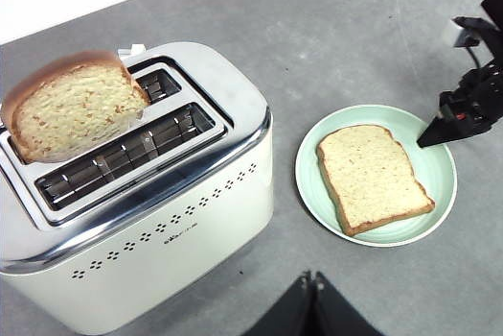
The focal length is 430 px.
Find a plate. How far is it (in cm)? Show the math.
Location: (433, 161)
Endpoints: (295, 175), (456, 175)
Size in the image = 456 - 295 = 161 px
Actual size: about 21.2 cm
Depth = focal length * actual size / size in the image = 430 * 21.2 / 161 = 56.6 cm
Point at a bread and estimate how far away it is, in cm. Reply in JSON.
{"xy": [376, 190], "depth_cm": 54.4}
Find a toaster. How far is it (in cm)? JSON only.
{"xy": [109, 228], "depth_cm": 31.6}
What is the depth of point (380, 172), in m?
0.56
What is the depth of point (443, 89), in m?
0.68
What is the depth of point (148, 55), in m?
0.41
